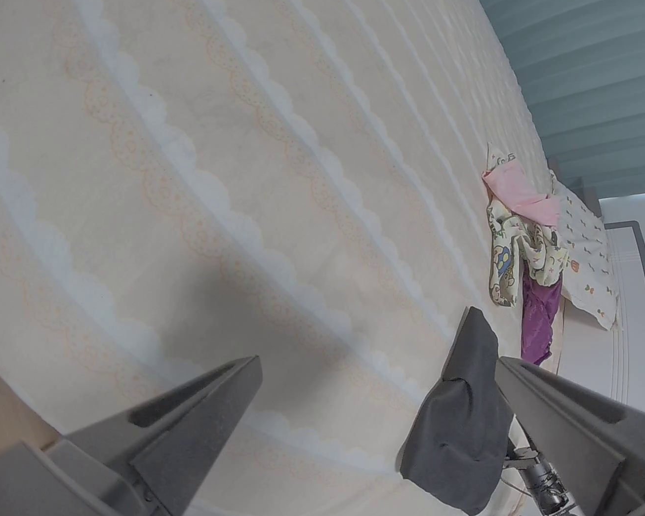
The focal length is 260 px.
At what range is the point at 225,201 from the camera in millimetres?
136

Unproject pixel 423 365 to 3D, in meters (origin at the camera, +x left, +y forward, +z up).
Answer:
(-0.095, 0.228, -0.107)

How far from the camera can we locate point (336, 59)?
180mm

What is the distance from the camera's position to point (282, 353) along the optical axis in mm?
150

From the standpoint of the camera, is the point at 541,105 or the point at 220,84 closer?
the point at 220,84

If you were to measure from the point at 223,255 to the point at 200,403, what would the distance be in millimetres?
80

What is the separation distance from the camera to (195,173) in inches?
4.99

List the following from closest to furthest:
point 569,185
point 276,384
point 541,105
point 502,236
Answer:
point 276,384 → point 502,236 → point 541,105 → point 569,185

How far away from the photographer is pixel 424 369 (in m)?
0.230

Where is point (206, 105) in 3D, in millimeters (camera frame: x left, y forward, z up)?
(69, 128, 83)

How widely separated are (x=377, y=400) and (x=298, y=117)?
222 mm

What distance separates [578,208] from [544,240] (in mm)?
977

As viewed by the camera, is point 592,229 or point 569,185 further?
point 569,185

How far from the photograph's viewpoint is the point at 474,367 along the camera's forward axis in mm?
242

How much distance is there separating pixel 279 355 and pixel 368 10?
33.8cm

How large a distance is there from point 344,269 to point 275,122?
108 mm

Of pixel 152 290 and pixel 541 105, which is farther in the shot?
pixel 541 105

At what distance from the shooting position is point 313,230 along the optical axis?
0.166m

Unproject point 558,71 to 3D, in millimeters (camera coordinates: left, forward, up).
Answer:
(-1157, 740, 957)

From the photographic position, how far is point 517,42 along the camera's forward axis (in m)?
0.782

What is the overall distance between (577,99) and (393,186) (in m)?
1.562

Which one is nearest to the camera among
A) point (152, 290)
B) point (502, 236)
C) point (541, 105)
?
point (152, 290)

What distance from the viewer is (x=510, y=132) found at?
1.626ft
